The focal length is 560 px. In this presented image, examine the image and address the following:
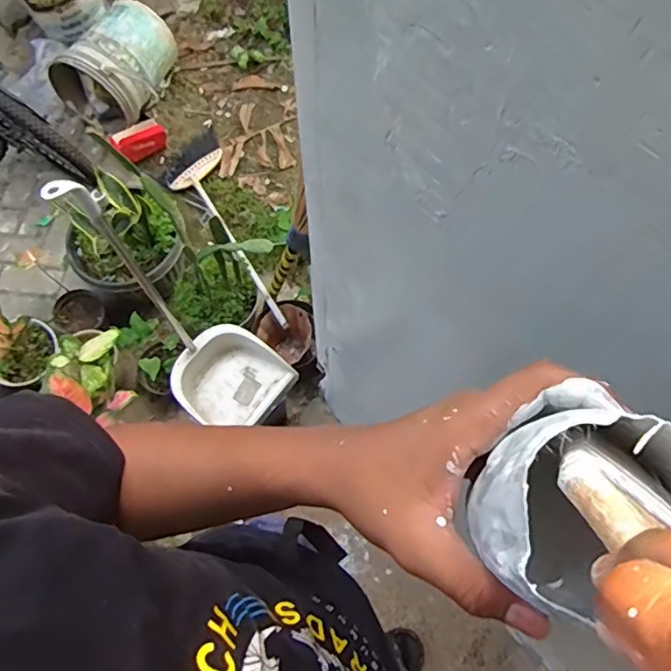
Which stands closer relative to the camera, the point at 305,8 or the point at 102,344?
the point at 305,8

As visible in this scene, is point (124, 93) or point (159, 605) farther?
point (124, 93)

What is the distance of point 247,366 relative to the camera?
1499 millimetres

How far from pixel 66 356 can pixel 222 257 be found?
511 mm

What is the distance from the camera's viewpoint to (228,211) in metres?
1.973

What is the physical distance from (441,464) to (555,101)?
9.74 inches

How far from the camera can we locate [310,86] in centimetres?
56.4

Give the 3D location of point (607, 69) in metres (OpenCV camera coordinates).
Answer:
(0.154, -0.151, 0.317)

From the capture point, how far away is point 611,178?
36.0 centimetres

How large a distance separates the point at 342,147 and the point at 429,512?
0.444 m

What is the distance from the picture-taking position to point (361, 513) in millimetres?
285

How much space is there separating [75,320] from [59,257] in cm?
32.8

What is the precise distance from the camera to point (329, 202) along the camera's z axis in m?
0.708

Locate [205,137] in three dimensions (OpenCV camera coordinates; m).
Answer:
(-0.490, -0.748, 2.105)

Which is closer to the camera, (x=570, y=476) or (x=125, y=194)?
(x=570, y=476)

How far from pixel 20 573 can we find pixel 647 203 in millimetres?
386

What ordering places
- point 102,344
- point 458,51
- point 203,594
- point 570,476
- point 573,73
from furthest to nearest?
point 102,344 > point 458,51 > point 573,73 > point 203,594 > point 570,476

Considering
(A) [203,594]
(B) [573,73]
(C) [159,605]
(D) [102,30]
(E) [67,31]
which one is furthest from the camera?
(E) [67,31]

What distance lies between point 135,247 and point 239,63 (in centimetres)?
95.8

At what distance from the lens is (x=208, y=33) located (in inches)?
86.42

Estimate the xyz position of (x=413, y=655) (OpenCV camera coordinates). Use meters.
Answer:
(0.188, 0.777, 1.372)

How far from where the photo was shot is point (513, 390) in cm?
26.2

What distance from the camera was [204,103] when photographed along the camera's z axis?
6.912 feet
